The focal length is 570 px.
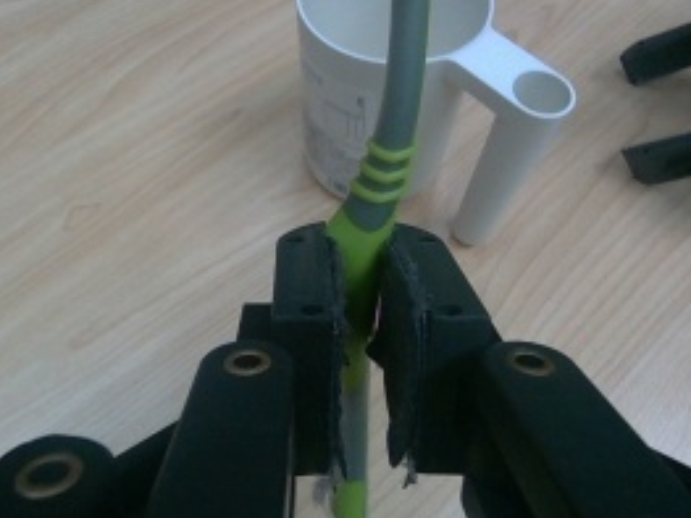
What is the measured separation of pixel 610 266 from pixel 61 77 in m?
0.313

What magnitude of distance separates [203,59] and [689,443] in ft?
1.014

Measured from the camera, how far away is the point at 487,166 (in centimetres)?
22.5

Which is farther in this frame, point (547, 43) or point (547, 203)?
point (547, 43)

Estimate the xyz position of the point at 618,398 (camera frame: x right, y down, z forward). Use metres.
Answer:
(0.116, 0.059, 0.252)

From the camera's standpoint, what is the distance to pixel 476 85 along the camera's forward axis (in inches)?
7.82

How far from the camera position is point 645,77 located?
0.336 m

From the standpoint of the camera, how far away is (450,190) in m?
0.298

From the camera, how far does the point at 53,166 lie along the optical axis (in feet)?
0.945

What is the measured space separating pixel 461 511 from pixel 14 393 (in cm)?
19.0

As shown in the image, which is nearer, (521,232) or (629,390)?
(629,390)

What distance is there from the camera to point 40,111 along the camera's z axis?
305mm

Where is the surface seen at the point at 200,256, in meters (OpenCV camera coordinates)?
(-0.070, -0.001, 0.270)

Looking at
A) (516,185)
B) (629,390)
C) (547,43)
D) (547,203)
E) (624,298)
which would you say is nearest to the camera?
(516,185)

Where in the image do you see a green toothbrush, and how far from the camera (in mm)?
[392,138], 89 mm

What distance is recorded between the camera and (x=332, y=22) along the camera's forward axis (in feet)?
0.831

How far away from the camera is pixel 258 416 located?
0.063 meters

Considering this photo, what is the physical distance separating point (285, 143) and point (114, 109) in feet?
0.324
